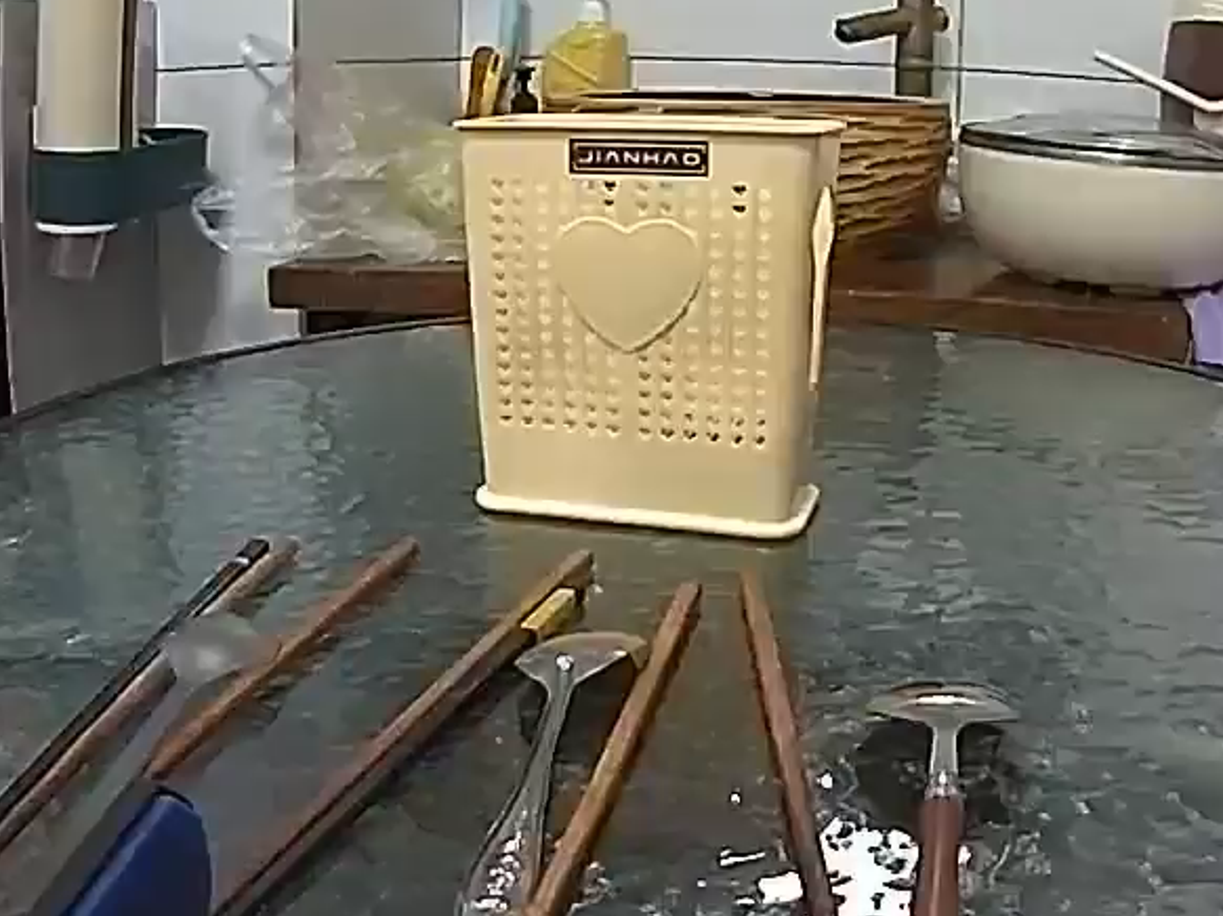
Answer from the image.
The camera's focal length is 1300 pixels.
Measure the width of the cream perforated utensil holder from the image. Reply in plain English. Edge to edge, the cream perforated utensil holder spans 0.136 meters.
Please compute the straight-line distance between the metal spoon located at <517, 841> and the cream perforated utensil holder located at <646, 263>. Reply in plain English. As the crow flies, the metal spoon located at <517, 841> to the cream perforated utensil holder located at <646, 263> is 0.243 meters.
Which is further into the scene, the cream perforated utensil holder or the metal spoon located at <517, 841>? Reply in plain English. For the cream perforated utensil holder versus the metal spoon located at <517, 841>, the deeper object is the cream perforated utensil holder.
